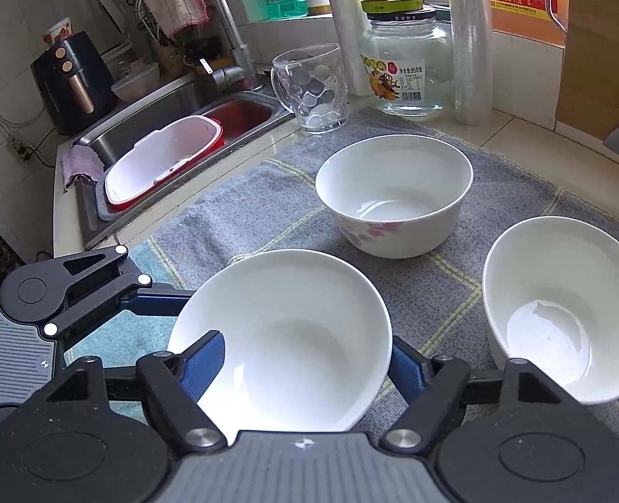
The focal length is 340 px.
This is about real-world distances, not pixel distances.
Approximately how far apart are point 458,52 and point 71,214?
57.2cm

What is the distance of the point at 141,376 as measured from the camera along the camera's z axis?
7.9cm

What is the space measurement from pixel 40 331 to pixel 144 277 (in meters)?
0.07

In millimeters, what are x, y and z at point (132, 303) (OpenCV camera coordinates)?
(-96, 28, 167)

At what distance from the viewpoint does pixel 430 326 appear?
19.8 cm

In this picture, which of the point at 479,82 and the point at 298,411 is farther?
the point at 479,82

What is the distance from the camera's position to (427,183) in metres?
0.26

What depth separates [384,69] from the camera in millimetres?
341

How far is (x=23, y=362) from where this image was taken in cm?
10.7

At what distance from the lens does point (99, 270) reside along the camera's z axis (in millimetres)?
166

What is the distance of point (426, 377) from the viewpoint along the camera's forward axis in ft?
0.32

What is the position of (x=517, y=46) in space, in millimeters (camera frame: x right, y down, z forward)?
(240, -237, 285)

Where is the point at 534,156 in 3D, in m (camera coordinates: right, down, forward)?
(0.236, -0.101, 0.290)

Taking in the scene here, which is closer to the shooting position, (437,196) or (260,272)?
(260,272)

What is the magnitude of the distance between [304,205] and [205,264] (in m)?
0.10

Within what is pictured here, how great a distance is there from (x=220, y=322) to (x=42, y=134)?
1.67m

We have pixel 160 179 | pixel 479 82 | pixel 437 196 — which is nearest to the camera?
pixel 437 196

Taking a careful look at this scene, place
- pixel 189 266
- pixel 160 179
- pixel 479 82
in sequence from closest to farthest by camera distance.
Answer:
1. pixel 189 266
2. pixel 479 82
3. pixel 160 179

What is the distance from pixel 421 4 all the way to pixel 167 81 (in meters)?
0.82

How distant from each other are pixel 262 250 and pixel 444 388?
212 millimetres

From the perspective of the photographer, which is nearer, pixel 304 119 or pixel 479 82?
pixel 479 82

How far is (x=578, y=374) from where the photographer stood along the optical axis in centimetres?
14.5

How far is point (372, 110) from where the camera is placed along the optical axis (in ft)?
1.33
